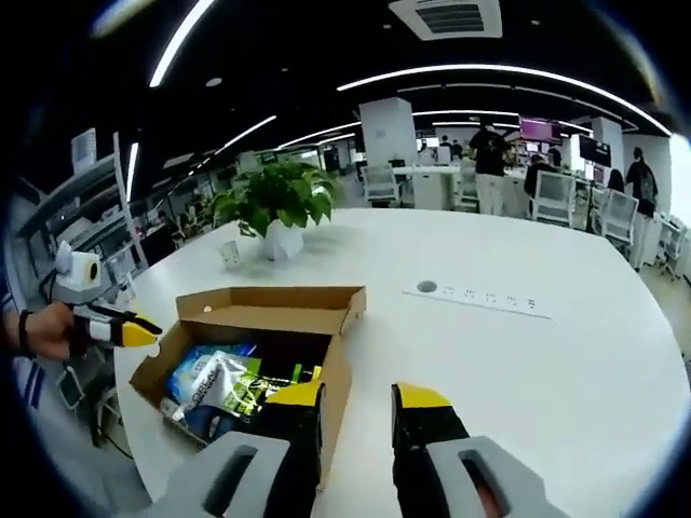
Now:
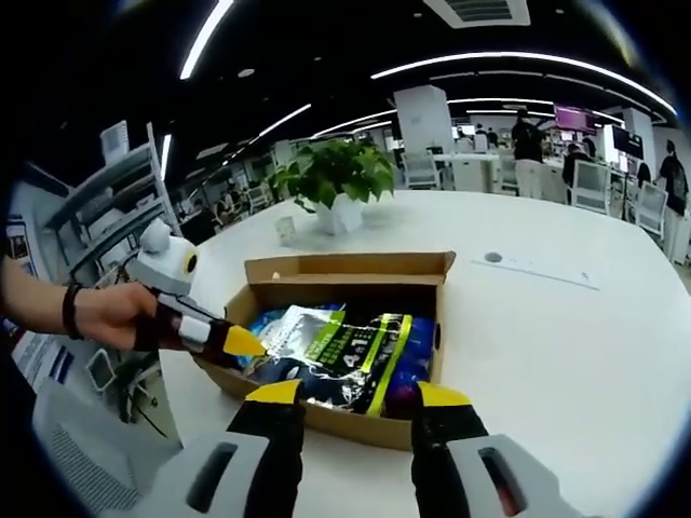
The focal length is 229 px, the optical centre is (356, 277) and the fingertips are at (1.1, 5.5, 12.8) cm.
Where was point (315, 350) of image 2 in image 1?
[233, 399]
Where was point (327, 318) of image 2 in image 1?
[242, 365]
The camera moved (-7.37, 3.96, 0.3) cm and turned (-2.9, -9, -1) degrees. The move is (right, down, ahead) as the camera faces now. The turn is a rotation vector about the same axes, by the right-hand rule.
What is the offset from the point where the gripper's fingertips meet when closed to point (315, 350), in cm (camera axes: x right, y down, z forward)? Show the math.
Same point in image 1: (233, 399)
Lens distortion: too large to triangulate
Depth by eye ≈ 21.5 cm
Right of the camera ≈ -4.0 cm
Down from the camera ≈ 7.2 cm
Offset = (right, down, depth) - fingertips = (-4.0, 7.2, 21.5) - (1.1, 5.5, 12.8) = (-5.1, 1.7, 8.7) cm
Would the fingertips close on that exact spot? no
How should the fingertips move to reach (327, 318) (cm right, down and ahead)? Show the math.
Same point in image 1: (242, 365)
Lens distortion: too large to triangulate
Depth by eye ≈ 25.4 cm
Right of the camera ≈ -3.2 cm
Down from the camera ≈ 4.7 cm
Offset = (right, down, depth) - fingertips = (-3.2, 4.7, 25.4) - (1.1, 5.5, 12.8) = (-4.3, -0.8, 12.6) cm
Would the fingertips close on that exact spot? no
